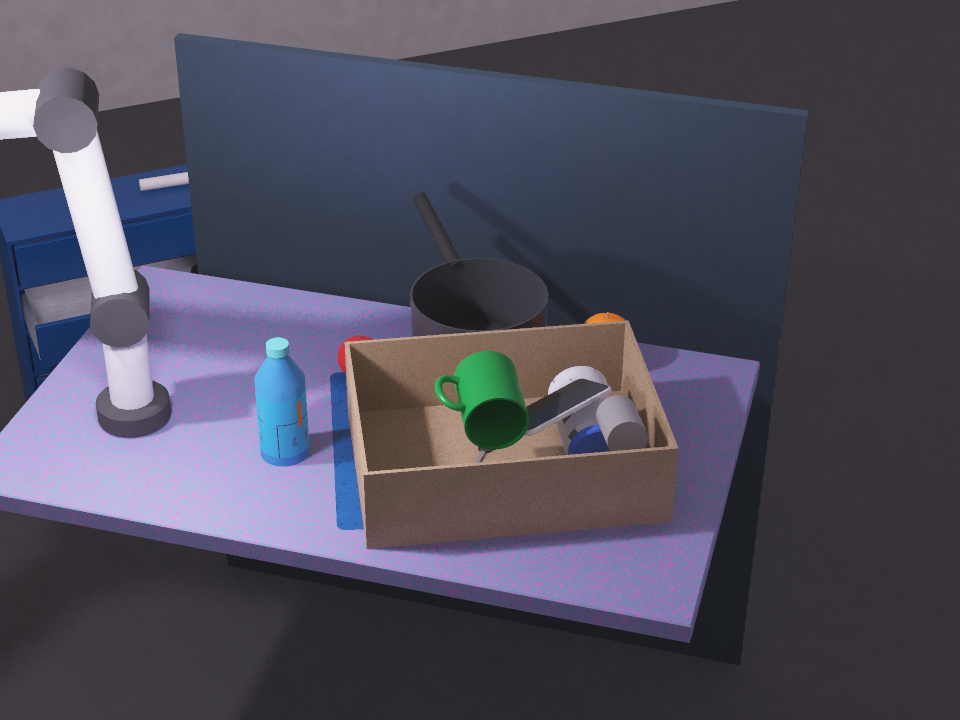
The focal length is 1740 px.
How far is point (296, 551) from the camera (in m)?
2.222
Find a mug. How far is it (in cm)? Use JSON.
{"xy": [482, 387], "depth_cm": 223.4}
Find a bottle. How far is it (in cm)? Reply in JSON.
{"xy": [281, 407], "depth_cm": 231.0}
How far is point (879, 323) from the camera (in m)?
4.177
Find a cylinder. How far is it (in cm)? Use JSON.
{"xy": [621, 424], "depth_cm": 221.4}
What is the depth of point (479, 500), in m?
2.206
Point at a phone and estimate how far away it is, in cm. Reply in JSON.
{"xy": [563, 403], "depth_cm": 231.0}
